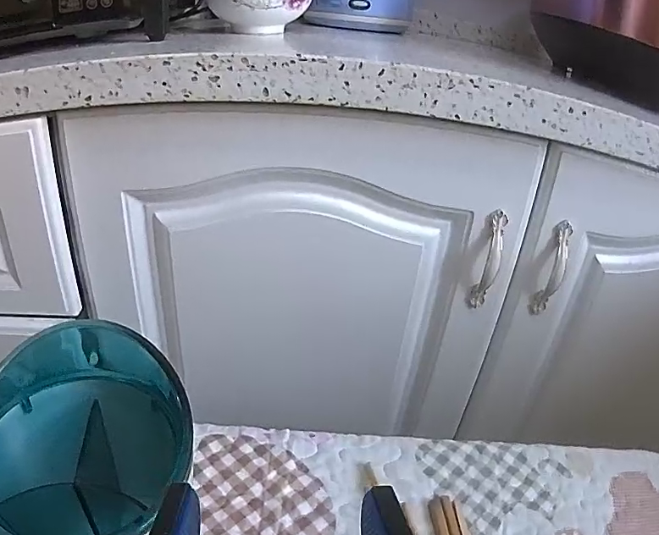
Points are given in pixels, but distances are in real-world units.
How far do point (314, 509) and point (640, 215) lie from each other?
42.7cm

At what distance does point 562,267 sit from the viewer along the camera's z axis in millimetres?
494

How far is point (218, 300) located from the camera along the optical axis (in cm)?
52.3

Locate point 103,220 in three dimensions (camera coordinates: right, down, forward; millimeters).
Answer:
(-215, -52, 472)

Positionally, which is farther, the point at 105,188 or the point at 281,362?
the point at 281,362

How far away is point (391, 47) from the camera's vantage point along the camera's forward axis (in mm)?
500

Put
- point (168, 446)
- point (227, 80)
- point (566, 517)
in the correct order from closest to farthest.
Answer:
point (168, 446) < point (566, 517) < point (227, 80)

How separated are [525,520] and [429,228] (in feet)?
0.89

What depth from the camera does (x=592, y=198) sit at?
0.46m

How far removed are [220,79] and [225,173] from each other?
0.09 m

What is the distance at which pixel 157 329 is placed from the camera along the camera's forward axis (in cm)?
54.3

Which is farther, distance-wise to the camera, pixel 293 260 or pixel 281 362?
pixel 281 362

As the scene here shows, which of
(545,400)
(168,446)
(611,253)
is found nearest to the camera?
(168,446)

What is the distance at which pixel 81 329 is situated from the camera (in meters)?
0.25

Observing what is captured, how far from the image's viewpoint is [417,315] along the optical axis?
1.764 ft

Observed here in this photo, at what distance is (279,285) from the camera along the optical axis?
516 mm

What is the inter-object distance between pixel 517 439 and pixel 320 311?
0.34 metres

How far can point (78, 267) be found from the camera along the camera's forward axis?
0.50 meters

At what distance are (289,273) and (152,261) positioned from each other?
136 mm

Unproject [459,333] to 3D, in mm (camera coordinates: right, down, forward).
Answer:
(141, 68, 551)

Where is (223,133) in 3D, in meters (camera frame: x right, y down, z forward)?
(-0.087, -0.117, 0.430)

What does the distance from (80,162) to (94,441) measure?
0.962 feet
